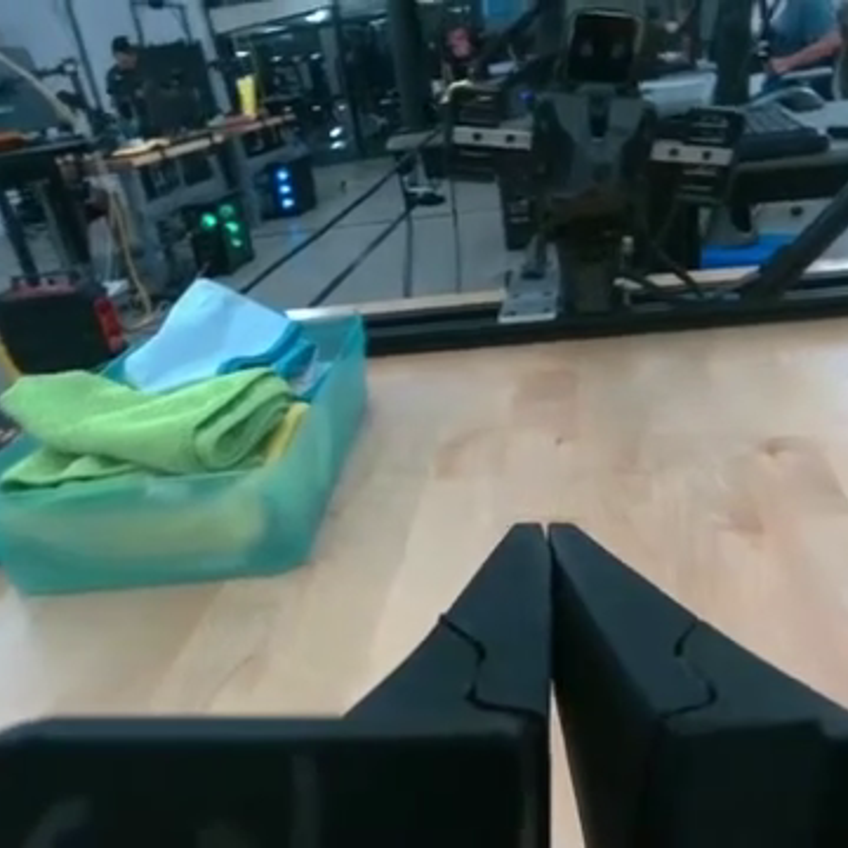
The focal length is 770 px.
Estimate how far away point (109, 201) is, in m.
3.562
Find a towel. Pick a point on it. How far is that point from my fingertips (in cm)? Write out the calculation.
Where the fingertips would meet: pixel (548, 564), depth ≈ 11.0 cm
Towel: pixel (111, 432), depth ≈ 39.5 cm
Ahead = object depth − fingertip depth = 39.5 − 11.0 = 28.5 cm
Right of the fingertips ≈ -20.0 cm
Down from the fingertips ≈ -1.9 cm
Total distance = √(ahead² + right² + down²) = √(28.5² + (-20.0)² + (-1.9)²) = 34.9 cm
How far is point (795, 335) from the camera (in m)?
0.611
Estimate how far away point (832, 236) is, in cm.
60.9
